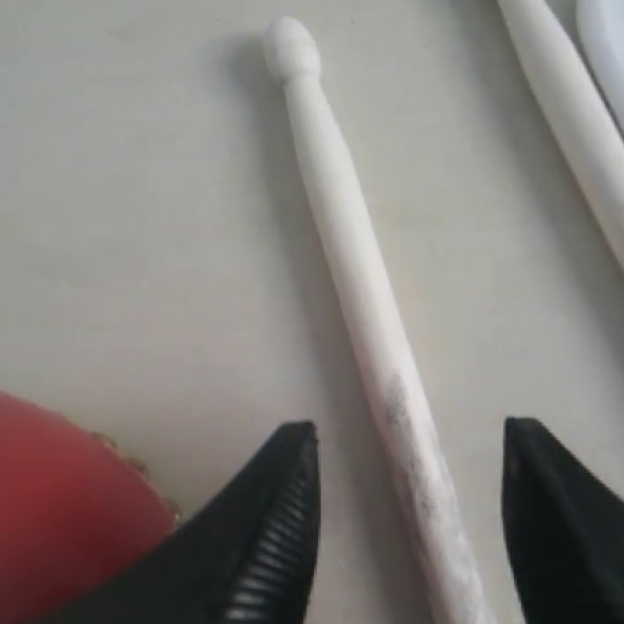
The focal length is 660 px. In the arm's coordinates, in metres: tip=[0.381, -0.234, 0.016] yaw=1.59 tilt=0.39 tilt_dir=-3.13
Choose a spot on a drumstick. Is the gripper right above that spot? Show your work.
Drumstick: at (388, 369)
Spot straight below the gripper: (409, 431)
Offset right in the picture ≈ -0.006 m
Offset up in the picture ≈ 0.014 m
Picture right, in the arm's axes = (cos(yaw), sin(yaw)) = (cos(1.59), sin(1.59)) = (-0.019, 1.000)
Picture up, in the arm's axes = (-sin(yaw), cos(yaw)) = (-1.000, -0.019)
Move = offset right × picture right + offset up × picture up = -0.006 × (-0.019, 1.000) + 0.014 × (-1.000, -0.019) = (-0.014, -0.006) m
Target = tip + move = (0.381, -0.234) + (-0.014, -0.006) = (0.367, -0.240) m
Length of the move = √((-0.014)² + (-0.006)²) = 0.015 m
Lined up (within 0.02 m)? 0.015 < 0.02, so yes
